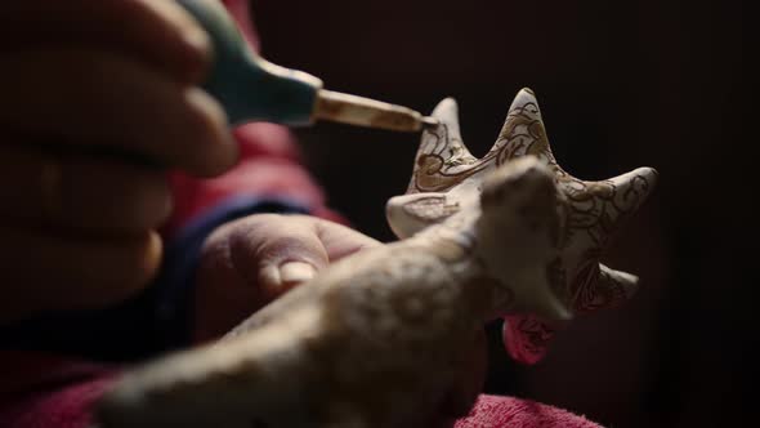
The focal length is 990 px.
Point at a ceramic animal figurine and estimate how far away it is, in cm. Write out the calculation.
Pixel: (577, 215)
Endpoints: (423, 136), (634, 290)
Apparent span = √((634 - 423)² + (290 - 136)²) = 261 px
Real span ≈ 7.2 cm
Distance from the camera = focal length × real span / apparent span = 990 × 7.2 / 261 = 27.3 cm
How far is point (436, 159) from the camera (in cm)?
28.2
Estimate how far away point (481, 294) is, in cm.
23.7
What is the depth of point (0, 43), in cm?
20.8
